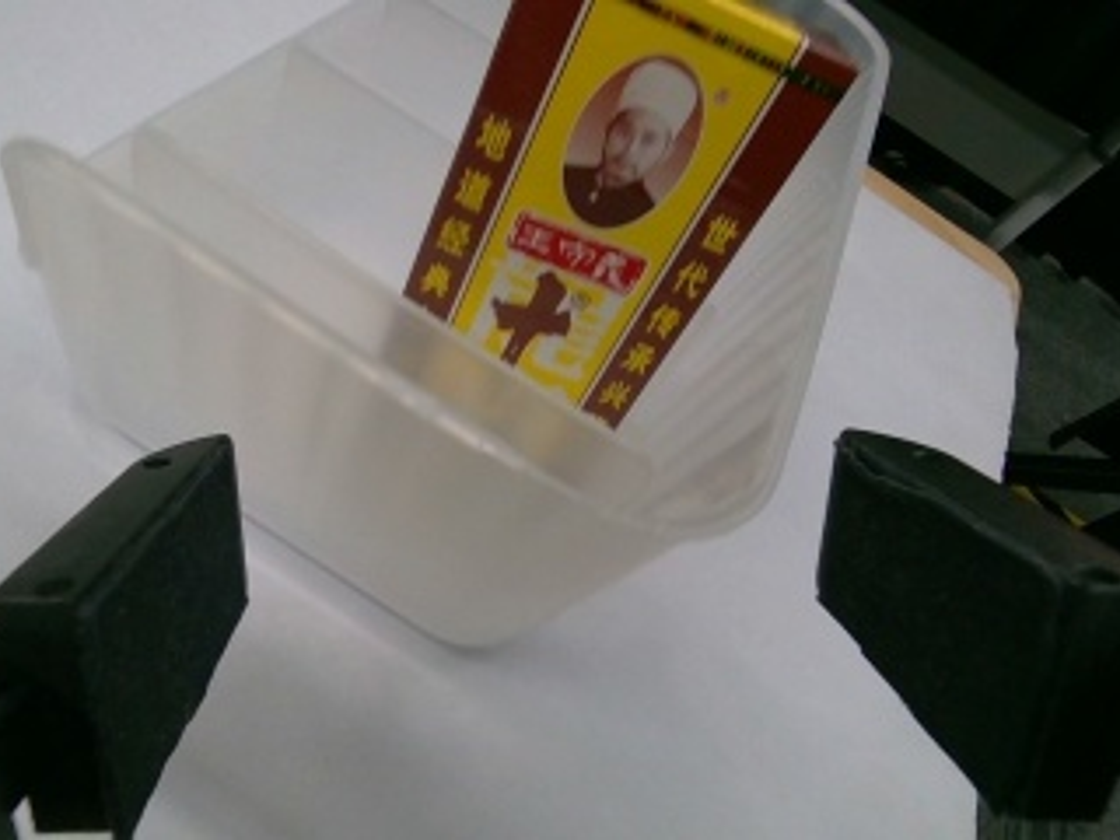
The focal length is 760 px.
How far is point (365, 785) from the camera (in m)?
0.164
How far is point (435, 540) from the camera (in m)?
0.140
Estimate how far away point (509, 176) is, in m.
0.145
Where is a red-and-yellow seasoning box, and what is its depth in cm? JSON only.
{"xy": [656, 99], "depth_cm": 13.3}
